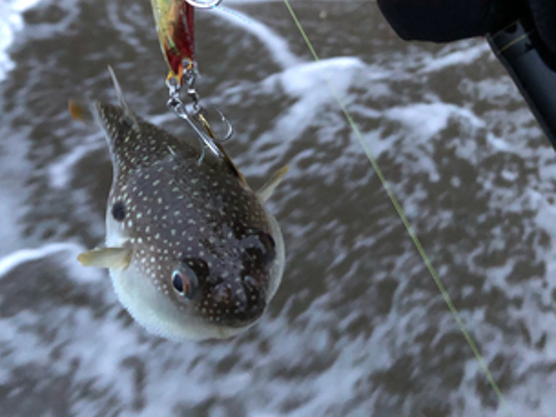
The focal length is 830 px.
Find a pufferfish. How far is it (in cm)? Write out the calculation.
Position in the image: (183, 232)
Edges: (112, 73), (239, 330)
Size in the image = sqrt((239 - 112)^2 + (330 - 73)^2) = 287 px
Physical size ≈ 7.5 cm
Depth = focal length * physical size / size in the image = 830 * 7.5 / 287 = 21.7 cm
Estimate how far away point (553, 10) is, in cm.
22.0
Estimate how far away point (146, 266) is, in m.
0.213
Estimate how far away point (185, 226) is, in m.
0.215
